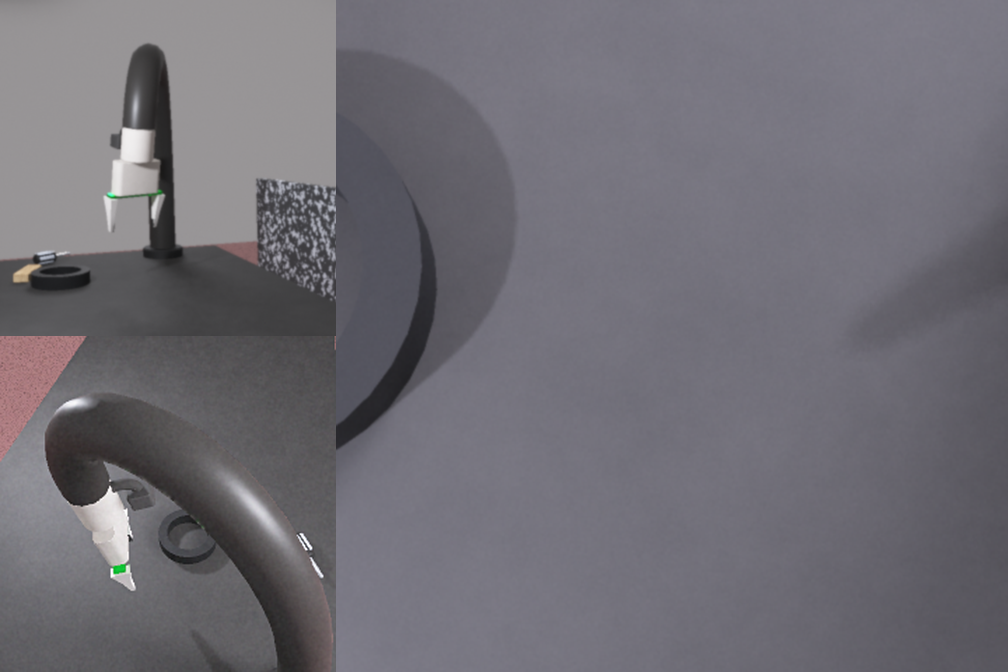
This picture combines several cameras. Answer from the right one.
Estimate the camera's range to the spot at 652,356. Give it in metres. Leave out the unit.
0.248
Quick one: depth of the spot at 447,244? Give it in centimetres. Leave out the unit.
24.9
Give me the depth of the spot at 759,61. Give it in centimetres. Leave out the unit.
27.1
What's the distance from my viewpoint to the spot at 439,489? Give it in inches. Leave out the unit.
9.2
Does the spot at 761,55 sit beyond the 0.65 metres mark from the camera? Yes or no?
No
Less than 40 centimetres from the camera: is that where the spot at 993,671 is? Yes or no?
Yes
